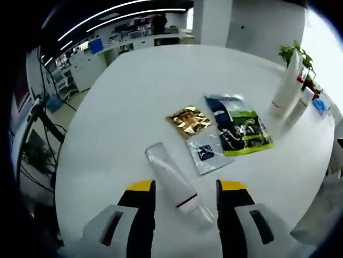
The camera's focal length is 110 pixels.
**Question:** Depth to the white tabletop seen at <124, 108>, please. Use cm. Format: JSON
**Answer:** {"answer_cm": 22.9}

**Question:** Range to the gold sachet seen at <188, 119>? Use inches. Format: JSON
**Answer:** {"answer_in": 8.1}

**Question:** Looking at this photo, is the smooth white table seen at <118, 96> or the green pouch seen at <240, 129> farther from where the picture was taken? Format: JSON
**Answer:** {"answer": "smooth white table"}

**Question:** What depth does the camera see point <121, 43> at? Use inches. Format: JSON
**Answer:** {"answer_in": 57.9}

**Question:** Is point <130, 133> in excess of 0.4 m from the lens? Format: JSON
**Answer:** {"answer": false}

